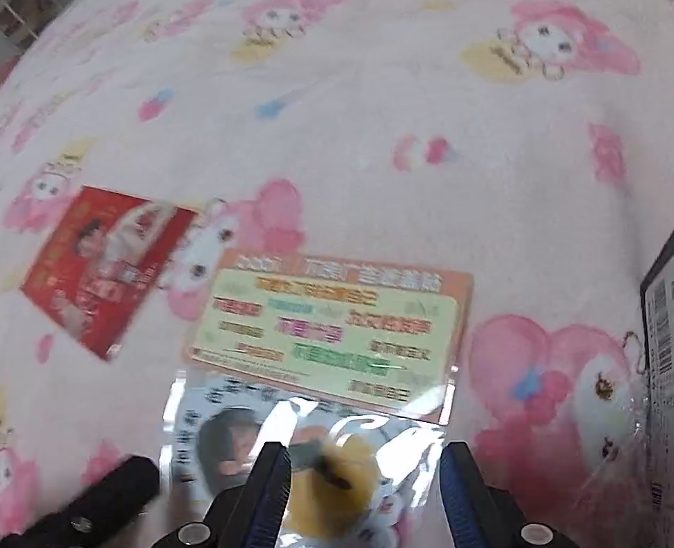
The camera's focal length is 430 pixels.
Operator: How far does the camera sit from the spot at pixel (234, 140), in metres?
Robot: About 0.230 m.
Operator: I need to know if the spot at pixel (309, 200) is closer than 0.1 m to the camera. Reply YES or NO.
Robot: NO.
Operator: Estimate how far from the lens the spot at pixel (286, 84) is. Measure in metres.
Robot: About 0.240 m.
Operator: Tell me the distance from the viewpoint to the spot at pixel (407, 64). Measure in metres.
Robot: About 0.210 m.
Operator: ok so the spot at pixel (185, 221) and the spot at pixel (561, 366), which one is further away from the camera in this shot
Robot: The spot at pixel (185, 221).
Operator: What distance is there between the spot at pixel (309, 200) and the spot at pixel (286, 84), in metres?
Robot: About 0.100 m.
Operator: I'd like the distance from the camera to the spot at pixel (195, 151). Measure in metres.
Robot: About 0.239 m.
